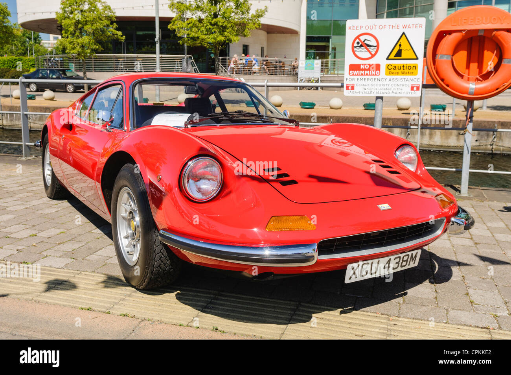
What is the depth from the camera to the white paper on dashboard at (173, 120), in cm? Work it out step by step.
Edge pixels: (152, 119), (187, 119)
Real size parallel to the image plane ~ 28.0 cm
Size in pixels = 187 - 152 = 35 px
Focal length ~ 450 px
Distance from the camera = focal length * real size / size in pixels = 450 * 28.0 / 35 = 360.0 cm
